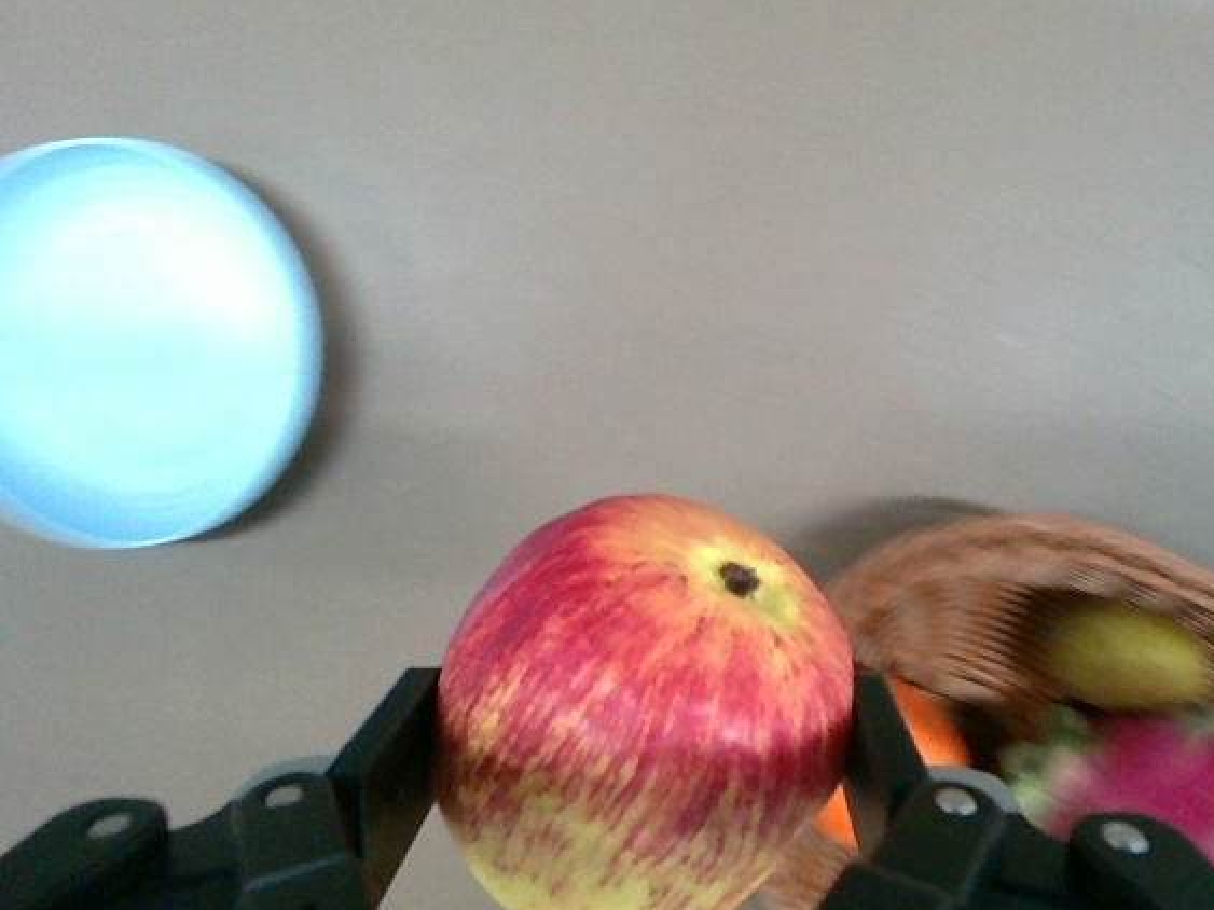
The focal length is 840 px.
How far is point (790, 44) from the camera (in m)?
0.401
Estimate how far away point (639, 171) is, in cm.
40.8
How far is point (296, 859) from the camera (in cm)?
9.7
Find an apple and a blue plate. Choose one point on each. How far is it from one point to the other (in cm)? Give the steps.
Apple: at (643, 699), depth ≈ 12.1 cm
Blue plate: at (160, 313), depth ≈ 41.4 cm
Difference across the image ≈ 27.6 cm
Depth difference = 41.4 - 12.1 = 29.3 cm
Total distance = sqrt(difference across the image^2 + depth difference^2) = sqrt(27.6^2 + 29.3^2) = 40.3 cm
